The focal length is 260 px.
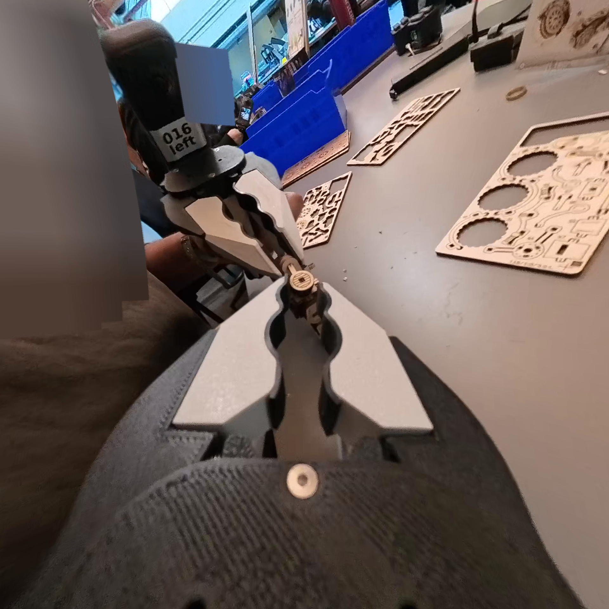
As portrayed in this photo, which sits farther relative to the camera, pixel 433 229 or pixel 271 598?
pixel 433 229

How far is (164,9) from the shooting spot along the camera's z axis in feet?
13.444

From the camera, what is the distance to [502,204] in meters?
0.214

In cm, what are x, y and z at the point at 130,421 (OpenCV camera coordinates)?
(-4.4, 2.9, 6.4)

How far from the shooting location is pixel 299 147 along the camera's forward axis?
571 millimetres

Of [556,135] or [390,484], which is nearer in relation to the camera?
[390,484]

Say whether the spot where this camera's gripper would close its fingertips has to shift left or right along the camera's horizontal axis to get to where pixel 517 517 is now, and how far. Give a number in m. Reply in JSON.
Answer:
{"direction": "right", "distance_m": 0.040}

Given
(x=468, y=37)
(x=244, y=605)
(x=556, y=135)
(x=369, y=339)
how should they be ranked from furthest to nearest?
(x=468, y=37), (x=556, y=135), (x=369, y=339), (x=244, y=605)

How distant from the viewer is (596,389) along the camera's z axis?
0.121 meters

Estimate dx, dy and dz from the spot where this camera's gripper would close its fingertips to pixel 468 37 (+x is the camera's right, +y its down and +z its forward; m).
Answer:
(0.284, -0.447, 0.289)

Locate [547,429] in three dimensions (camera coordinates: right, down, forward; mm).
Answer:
(115, 60, 121)

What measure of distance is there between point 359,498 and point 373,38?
112.2 centimetres

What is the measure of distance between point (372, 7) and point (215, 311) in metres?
1.761

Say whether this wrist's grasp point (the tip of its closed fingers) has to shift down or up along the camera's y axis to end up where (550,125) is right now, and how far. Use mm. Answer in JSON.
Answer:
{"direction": "up", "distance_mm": 149}

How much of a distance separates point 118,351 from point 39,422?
6.0cm

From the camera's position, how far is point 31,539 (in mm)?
111

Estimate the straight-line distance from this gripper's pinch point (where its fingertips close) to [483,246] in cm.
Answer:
14.7

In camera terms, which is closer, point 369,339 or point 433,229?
point 369,339

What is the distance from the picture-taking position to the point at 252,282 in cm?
38.2

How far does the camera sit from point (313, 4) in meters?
3.735

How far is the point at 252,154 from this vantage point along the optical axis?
0.224m

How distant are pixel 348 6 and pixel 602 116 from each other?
112.9 cm

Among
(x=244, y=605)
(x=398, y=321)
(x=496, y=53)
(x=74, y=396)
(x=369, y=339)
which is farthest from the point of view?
(x=496, y=53)

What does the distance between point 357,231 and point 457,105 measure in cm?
24.8

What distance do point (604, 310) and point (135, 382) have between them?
291mm

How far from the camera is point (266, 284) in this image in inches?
13.84

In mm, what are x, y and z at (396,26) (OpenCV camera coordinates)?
(236, -712, 654)
